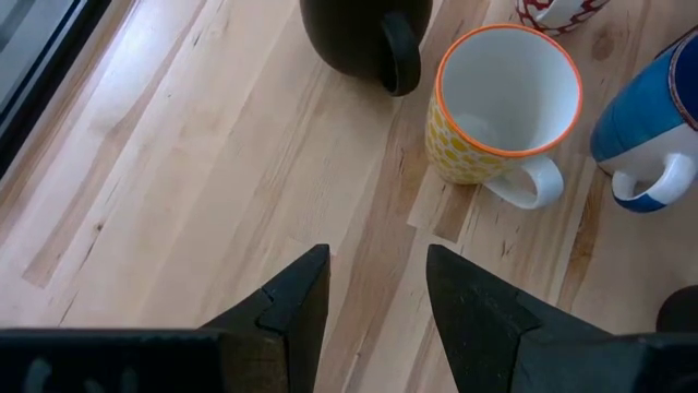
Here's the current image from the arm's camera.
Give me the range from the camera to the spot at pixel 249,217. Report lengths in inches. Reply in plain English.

By my estimate, the spot at pixel 249,217 is 12.0 in from the camera.

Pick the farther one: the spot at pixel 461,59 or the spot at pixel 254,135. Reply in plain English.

Of the spot at pixel 461,59 and the spot at pixel 254,135, the one sitting further away is the spot at pixel 254,135.

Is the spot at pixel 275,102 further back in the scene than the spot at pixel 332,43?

yes

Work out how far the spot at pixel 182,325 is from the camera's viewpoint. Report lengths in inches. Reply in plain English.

By my estimate, the spot at pixel 182,325 is 11.4 in from the camera.

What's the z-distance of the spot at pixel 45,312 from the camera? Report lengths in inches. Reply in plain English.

Relative to the camera, the spot at pixel 45,312 sits at a depth of 11.7 in.

